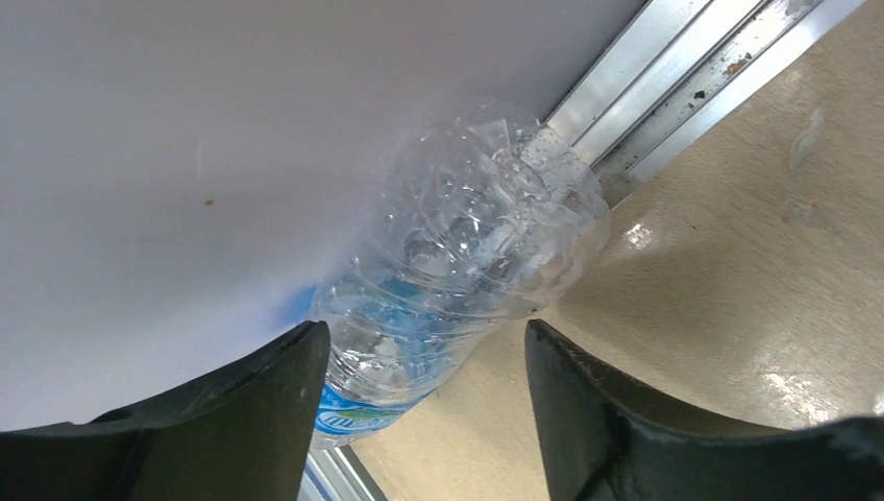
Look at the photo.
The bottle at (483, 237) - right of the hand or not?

Yes.

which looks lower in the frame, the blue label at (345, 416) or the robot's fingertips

In the frame, the blue label at (345, 416) appears lower than the robot's fingertips.

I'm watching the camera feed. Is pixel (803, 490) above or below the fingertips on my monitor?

In the photo, pixel (803, 490) is below the fingertips.

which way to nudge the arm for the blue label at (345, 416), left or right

I'd say left.

